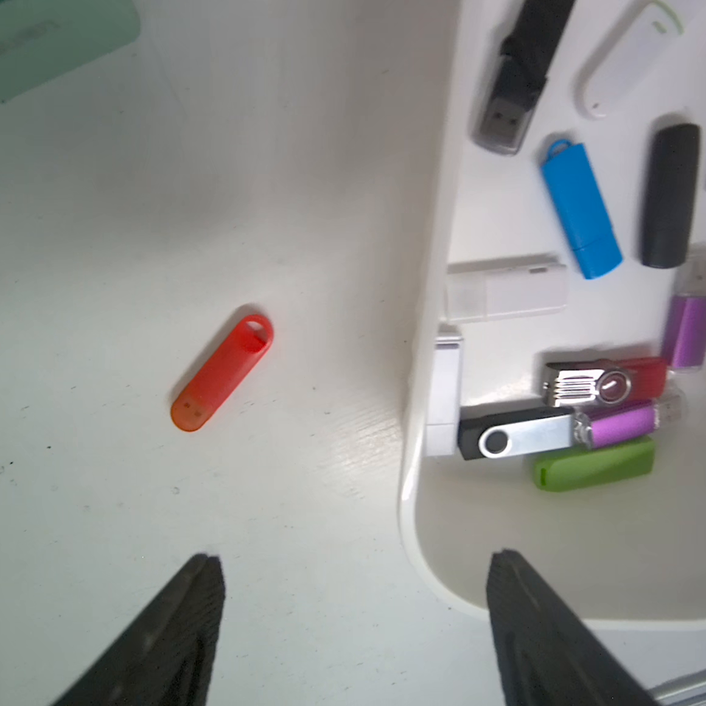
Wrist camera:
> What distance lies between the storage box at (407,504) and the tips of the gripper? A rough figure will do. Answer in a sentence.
The Euclidean distance from the gripper fingertips to the storage box at (407,504) is 4 cm.
